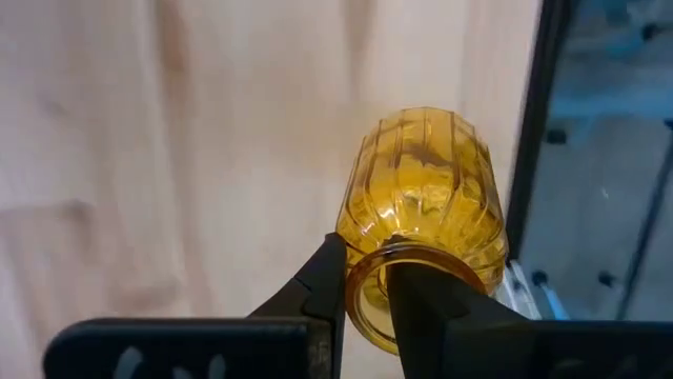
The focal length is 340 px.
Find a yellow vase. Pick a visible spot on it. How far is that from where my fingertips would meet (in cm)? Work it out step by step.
Where the fingertips would meet: pixel (370, 252), depth ≈ 11.0 cm
Yellow vase: pixel (419, 215), depth ≈ 9.6 cm
Forward = object depth − fingertip depth = 9.6 − 11.0 = -1.4 cm
Right of the fingertips ≈ 1.3 cm
Down from the fingertips ≈ -1.3 cm
Straight-line distance = √(forward² + right² + down²) = √((-1.4)² + 1.3² + (-1.3)²) = 2.3 cm
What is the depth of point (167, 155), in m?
0.188
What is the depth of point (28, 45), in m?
0.159
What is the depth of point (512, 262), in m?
0.274
